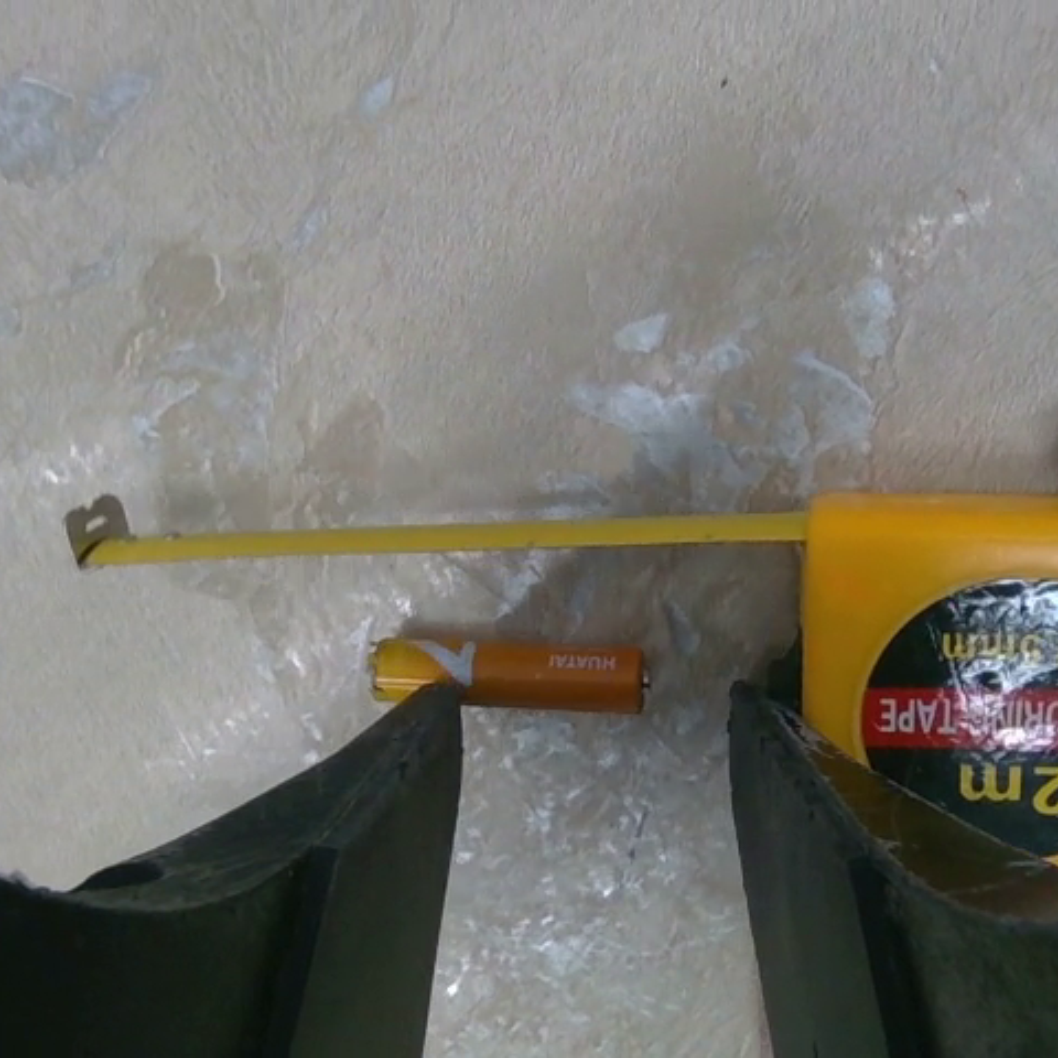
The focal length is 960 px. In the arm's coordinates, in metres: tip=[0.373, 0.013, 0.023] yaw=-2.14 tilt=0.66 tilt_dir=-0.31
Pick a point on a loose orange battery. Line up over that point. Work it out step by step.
Loose orange battery: at (510, 671)
Where the gripper would land: (594, 710)
Offset right in the image ≈ -0.013 m
Offset up in the image ≈ 0.006 m
Image right, in the arm's axes = (cos(yaw), sin(yaw)) = (cos(-2.14), sin(-2.14)) = (-0.539, -0.842)
Image up, in the arm's axes = (-sin(yaw), cos(yaw)) = (0.842, -0.539)
Move = offset right × image right + offset up × image up = -0.013 × (-0.539, -0.842) + 0.006 × (0.842, -0.539) = (0.012, 0.008) m
Goal = tip + move = (0.373, 0.013) + (0.012, 0.008) = (0.385, 0.021) m
Distance to move = √(0.012² + 0.008²) = 0.014 m
Lined up before the move (within 0.02 m)? 0.014 < 0.02, so yes
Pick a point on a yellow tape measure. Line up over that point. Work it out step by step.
Yellow tape measure: at (1026, 673)
Where the gripper would land: (594, 710)
Offset right in the image ≈ 0.059 m
Offset up in the image ≈ 0.014 m
Image right, in the arm's axes = (cos(yaw), sin(yaw)) = (cos(-2.14), sin(-2.14)) = (-0.539, -0.842)
Image up, in the arm's axes = (-sin(yaw), cos(yaw)) = (0.842, -0.539)
Move = offset right × image right + offset up × image up = 0.059 × (-0.539, -0.842) + 0.014 × (0.842, -0.539) = (-0.020, -0.057) m
Goal = tip + move = (0.373, 0.013) + (-0.020, -0.057) = (0.353, -0.044) m
Distance to move = √((-0.020)² + (-0.057)²) = 0.060 m
Lined up before the move (within 0.02 m)? 0.060 ≥ 0.02, so no
